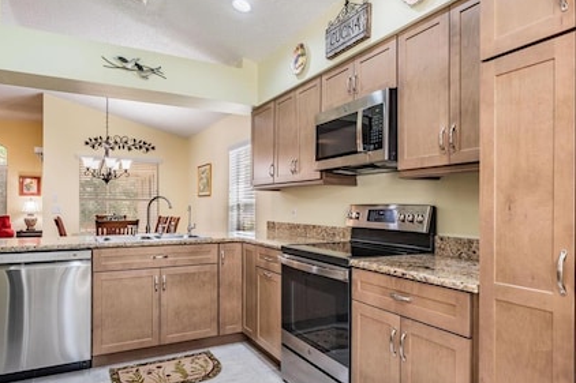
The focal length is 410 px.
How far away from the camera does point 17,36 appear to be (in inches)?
128

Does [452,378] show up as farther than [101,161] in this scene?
No

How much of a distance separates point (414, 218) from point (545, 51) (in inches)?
53.0

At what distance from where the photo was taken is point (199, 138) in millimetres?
7860

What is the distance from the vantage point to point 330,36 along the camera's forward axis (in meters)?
3.03

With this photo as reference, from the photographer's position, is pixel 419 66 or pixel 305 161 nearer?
pixel 419 66

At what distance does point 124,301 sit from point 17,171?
7564 millimetres

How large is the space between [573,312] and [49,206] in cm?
797

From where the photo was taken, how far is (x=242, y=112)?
14.5 feet

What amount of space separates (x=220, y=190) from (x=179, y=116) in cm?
156

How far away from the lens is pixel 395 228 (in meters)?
2.68

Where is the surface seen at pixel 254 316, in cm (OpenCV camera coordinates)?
(-28, 108, 350)

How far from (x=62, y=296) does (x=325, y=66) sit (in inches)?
103

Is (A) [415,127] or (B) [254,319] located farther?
(B) [254,319]

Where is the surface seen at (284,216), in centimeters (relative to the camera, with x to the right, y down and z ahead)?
(-3, 26, 421)

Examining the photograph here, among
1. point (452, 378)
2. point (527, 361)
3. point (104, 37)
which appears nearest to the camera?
point (527, 361)

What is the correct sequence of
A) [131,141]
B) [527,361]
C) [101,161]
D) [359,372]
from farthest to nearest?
1. [131,141]
2. [101,161]
3. [359,372]
4. [527,361]

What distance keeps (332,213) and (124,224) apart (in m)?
3.68

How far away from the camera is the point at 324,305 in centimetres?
247

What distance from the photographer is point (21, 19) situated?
4.51 m

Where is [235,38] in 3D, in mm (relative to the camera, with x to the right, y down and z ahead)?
(-476, -1390, 3835)

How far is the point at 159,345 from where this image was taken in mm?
3432

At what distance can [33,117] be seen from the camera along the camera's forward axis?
29.2 feet
